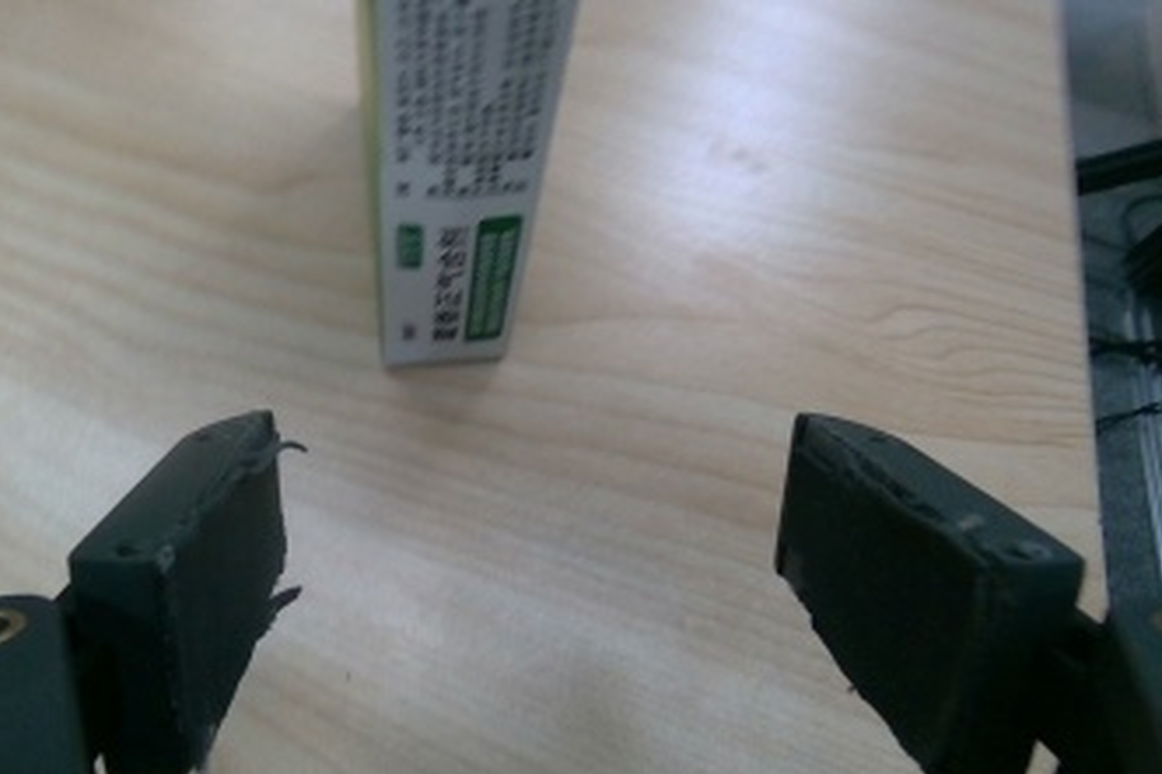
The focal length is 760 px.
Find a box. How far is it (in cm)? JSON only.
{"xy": [463, 57], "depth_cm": 10.4}
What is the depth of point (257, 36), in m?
0.223
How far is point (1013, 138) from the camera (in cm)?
23.9
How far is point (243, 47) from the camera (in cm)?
22.0
